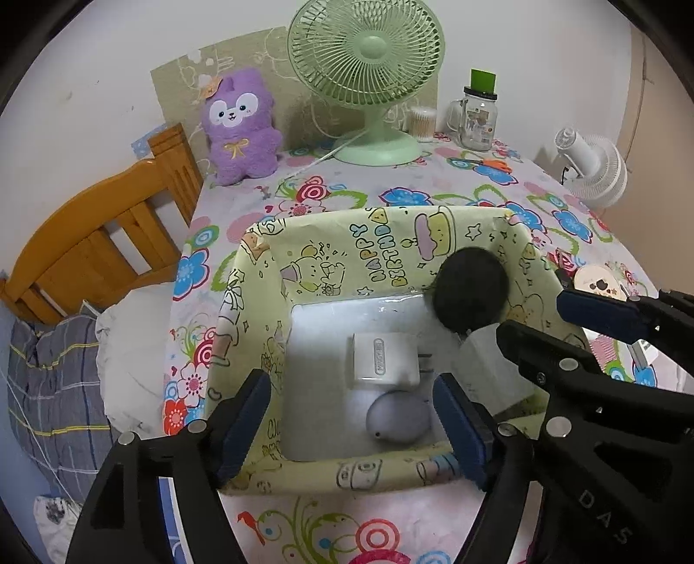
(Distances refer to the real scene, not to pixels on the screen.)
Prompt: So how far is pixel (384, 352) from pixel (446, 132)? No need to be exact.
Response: Looks like 61 cm.

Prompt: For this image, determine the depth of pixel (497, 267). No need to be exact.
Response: It's roughly 17 cm from the lens.

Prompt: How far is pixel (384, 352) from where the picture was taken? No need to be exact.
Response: Its depth is about 18 cm.

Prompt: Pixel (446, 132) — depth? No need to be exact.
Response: That's 53 cm.

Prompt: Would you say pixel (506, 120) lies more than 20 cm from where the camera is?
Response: Yep

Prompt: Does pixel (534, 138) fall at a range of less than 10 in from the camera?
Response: Nope

